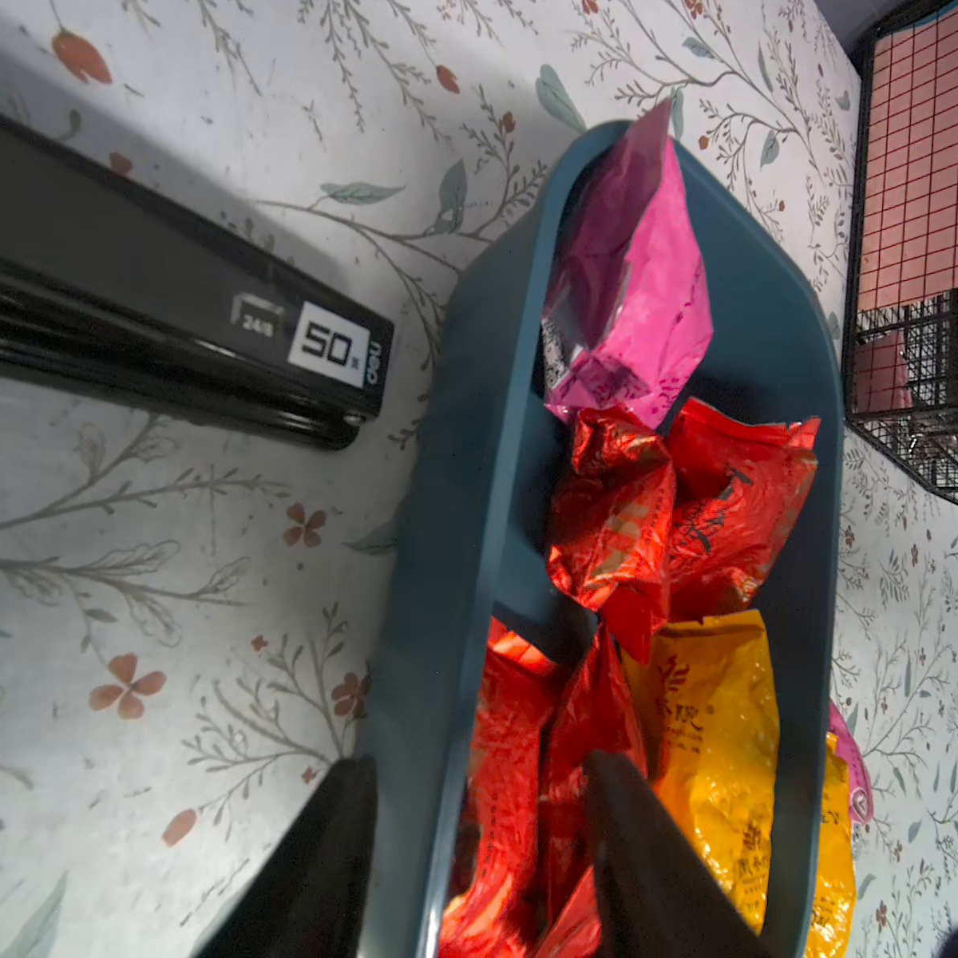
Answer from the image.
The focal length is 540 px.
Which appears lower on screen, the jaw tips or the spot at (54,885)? The spot at (54,885).
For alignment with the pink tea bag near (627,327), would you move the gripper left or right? Right.
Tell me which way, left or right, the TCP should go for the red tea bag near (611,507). Right.
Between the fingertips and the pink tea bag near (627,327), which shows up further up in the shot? The pink tea bag near (627,327).
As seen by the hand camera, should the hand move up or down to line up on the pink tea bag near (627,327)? Up.
